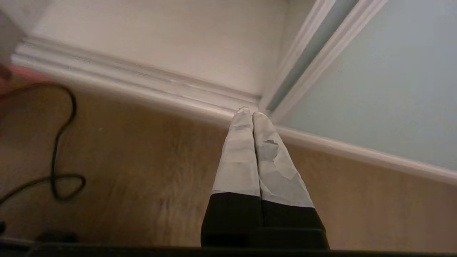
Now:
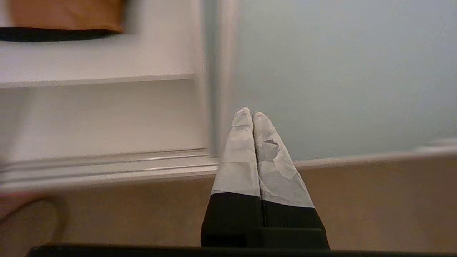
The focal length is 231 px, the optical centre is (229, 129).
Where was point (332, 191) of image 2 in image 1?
[389, 188]
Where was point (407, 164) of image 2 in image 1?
out of view
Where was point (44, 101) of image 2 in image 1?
out of view
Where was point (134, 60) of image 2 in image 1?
out of view
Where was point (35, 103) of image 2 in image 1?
out of view
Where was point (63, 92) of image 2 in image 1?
out of view
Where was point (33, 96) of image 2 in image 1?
out of view
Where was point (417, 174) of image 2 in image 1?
out of view
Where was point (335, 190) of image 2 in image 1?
[392, 188]
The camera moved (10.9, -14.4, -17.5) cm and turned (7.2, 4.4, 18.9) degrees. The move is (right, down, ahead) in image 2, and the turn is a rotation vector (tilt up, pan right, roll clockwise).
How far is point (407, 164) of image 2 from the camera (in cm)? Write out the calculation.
In image 1: out of view, so can't triangulate
Depth by eye ~ 111.2 cm
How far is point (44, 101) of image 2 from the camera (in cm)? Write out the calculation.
In image 1: out of view, so can't triangulate
Depth by eye ~ 98.4 cm
